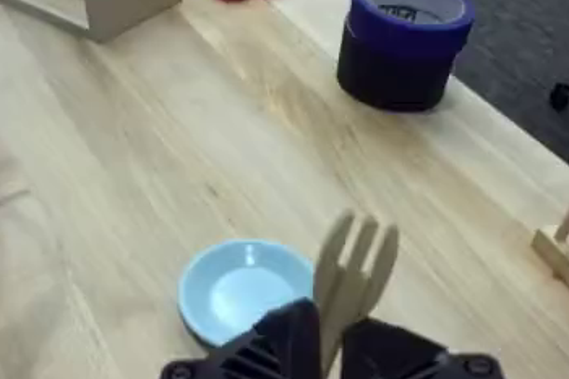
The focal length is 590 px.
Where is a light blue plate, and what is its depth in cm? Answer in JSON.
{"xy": [248, 276], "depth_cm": 33.8}
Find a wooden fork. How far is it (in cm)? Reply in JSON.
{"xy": [346, 287], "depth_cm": 19.9}
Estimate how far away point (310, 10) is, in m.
0.574
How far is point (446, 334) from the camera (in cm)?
33.4
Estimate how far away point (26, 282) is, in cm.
32.0
